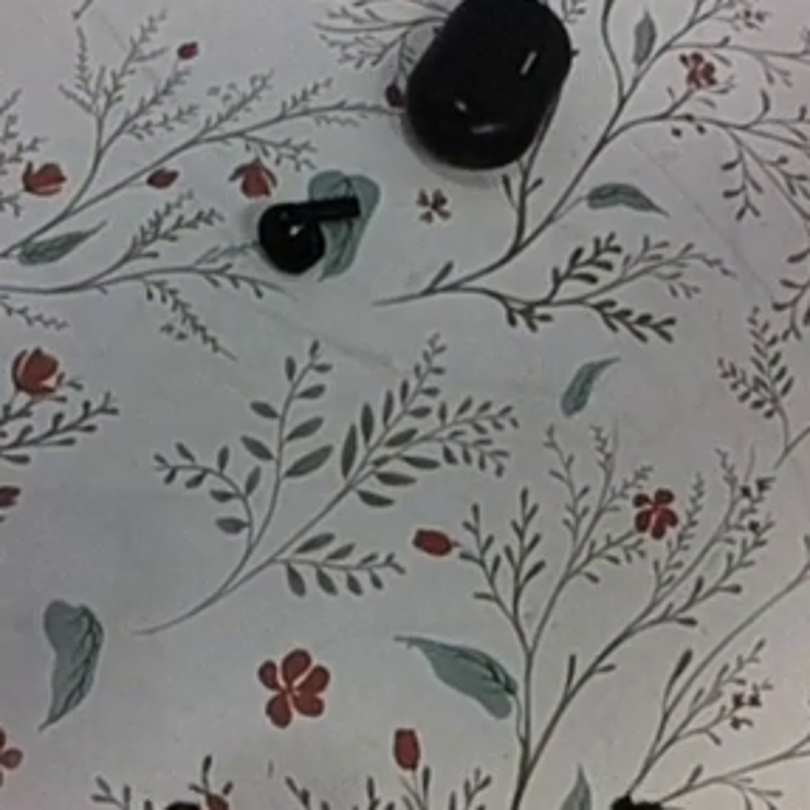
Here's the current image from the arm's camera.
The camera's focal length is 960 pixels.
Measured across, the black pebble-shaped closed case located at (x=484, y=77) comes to 4.1 centimeters.
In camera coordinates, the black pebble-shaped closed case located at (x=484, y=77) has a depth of 25.7 centimeters.
